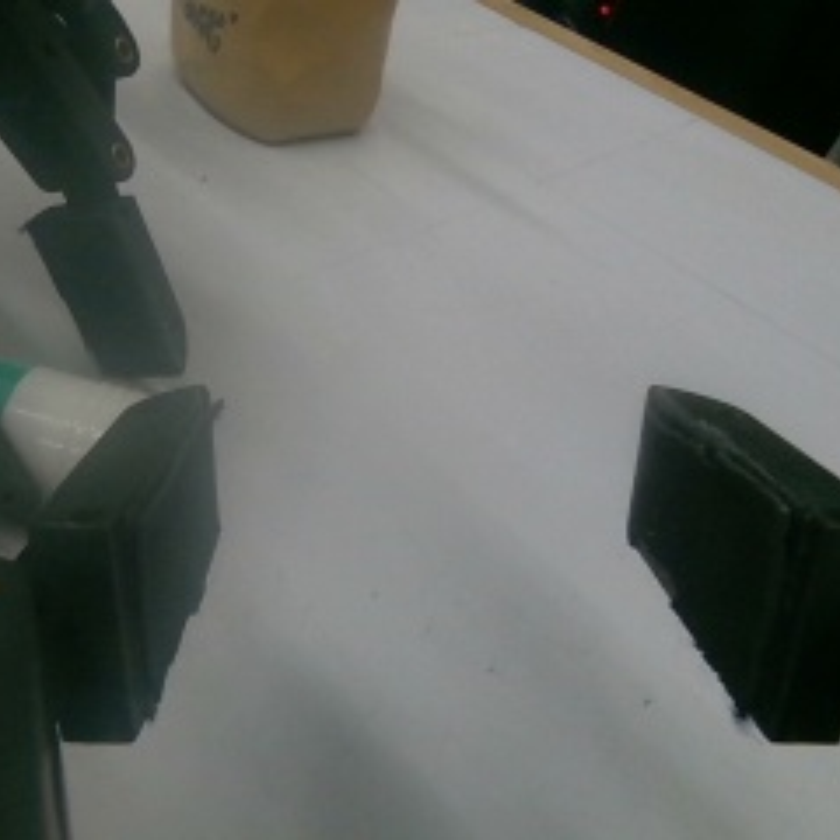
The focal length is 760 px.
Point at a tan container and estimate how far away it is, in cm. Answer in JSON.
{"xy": [281, 61], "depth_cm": 25.2}
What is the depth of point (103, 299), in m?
0.17
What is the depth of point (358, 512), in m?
0.17
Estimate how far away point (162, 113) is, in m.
0.27
